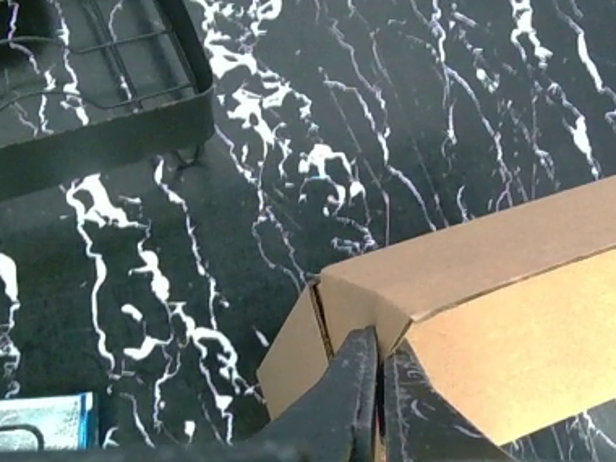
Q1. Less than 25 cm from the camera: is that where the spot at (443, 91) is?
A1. no

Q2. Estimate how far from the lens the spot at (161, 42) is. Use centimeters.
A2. around 40.0 cm

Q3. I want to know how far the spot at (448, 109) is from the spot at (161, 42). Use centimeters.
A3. around 18.4 cm

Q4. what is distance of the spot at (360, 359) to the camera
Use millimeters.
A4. around 114 mm

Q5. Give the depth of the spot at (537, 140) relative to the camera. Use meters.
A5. around 0.424 m

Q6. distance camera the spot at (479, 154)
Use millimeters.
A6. around 412 mm

